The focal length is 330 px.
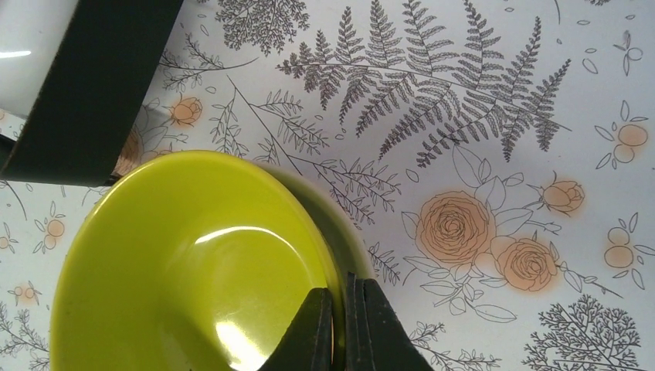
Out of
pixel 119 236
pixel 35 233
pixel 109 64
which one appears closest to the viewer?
pixel 119 236

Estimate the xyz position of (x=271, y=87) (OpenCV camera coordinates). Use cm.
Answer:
(-3.4, -6.0, 19.9)

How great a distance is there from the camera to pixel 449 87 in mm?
182

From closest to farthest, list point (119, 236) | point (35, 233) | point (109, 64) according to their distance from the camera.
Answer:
point (119, 236) < point (109, 64) < point (35, 233)

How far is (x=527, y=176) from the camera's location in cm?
17.3

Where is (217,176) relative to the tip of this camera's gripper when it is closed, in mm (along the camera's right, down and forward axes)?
(-45, -38, 32)

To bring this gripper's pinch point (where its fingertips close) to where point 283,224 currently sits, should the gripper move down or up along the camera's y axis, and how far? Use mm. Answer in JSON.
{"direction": "up", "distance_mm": 19}

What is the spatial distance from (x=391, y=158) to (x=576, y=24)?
119 mm

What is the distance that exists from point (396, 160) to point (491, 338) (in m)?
0.106

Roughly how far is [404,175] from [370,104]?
0.146 ft

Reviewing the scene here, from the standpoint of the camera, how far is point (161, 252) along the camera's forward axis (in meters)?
0.146

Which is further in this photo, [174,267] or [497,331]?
[497,331]

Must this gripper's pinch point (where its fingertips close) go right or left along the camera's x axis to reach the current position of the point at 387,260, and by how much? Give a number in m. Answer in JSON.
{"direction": "right", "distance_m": 0.030}

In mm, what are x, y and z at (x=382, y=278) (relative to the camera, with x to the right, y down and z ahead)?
(30, 50, 183)

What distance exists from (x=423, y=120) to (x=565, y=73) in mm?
77

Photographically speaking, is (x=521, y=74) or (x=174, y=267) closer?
(x=174, y=267)

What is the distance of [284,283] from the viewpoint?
0.141 m

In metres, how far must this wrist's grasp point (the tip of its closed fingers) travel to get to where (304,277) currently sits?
0.045

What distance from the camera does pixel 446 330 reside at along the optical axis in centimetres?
17.6

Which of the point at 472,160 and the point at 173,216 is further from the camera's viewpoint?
the point at 472,160

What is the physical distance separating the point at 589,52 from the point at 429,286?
0.149m

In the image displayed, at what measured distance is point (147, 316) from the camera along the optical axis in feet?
0.469

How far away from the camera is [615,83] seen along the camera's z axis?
0.169 m

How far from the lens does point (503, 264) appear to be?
173 mm

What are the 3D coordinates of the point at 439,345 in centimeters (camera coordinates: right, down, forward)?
(5.9, 8.4, 17.6)

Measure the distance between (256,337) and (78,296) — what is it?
70 mm

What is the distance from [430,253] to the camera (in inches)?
7.06
